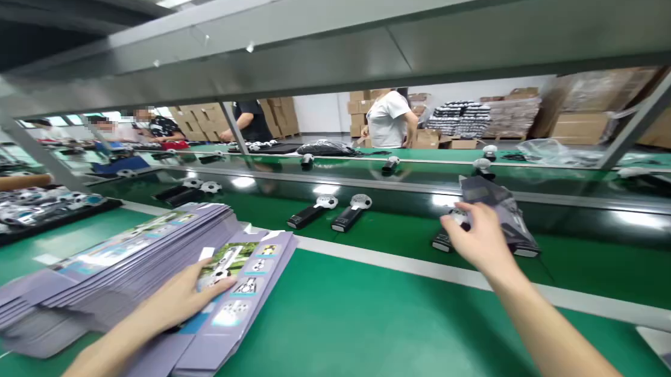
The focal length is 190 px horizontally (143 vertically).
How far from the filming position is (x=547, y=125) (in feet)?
14.897

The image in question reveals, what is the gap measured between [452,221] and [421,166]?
1007 millimetres

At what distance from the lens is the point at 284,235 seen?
1.441 feet

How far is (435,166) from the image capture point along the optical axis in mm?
1050

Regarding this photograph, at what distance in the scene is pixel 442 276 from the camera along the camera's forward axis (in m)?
0.304

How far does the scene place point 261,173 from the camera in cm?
155.2

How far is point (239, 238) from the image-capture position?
0.456m

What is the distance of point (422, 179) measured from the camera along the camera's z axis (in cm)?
131.6

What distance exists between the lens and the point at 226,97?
1.294 m

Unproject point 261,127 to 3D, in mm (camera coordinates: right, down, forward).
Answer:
(-771, -854, 2059)

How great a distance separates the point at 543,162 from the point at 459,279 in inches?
42.64

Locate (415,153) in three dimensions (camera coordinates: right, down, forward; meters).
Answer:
(0.615, -0.358, 1.401)

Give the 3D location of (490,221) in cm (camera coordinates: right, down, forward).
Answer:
(22.0, 6.2, 24.7)

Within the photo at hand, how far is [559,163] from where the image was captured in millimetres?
829
